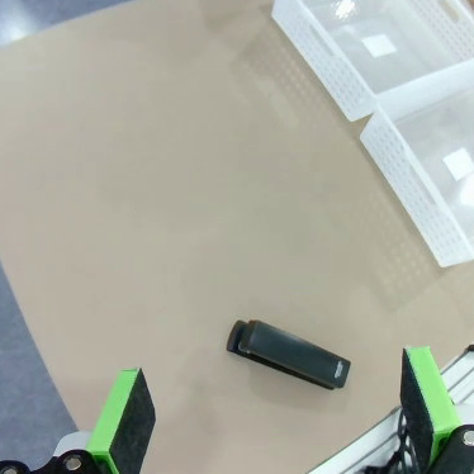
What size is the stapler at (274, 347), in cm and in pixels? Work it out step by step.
True span ≈ 12.4 cm
Edge pixels: (231, 331), (348, 376)
Span in the image = √((348 − 231)² + (376 − 331)²) = 125 px
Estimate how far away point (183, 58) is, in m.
0.539
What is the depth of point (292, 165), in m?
0.523
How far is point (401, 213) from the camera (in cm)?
53.4
